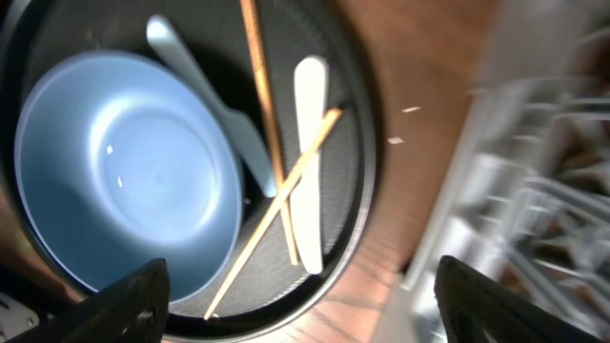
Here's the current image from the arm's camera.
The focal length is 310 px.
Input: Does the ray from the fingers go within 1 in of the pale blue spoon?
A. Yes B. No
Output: B
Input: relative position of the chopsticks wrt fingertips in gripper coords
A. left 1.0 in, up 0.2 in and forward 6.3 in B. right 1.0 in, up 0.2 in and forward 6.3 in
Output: A
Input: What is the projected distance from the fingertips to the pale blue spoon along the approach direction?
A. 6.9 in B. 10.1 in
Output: A
